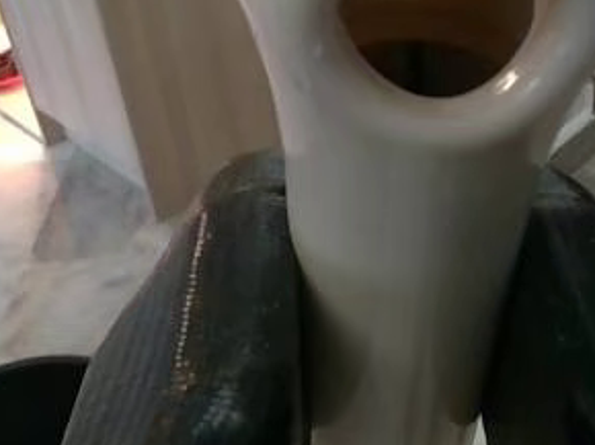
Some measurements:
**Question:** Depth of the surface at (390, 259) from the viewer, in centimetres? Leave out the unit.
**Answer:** 6.7

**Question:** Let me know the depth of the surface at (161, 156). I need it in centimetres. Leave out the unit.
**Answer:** 132.0

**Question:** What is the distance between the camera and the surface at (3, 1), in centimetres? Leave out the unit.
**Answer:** 140.0

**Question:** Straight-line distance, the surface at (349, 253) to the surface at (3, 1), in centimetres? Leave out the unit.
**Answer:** 147.3

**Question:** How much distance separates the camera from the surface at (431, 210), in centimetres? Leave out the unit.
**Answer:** 6.3

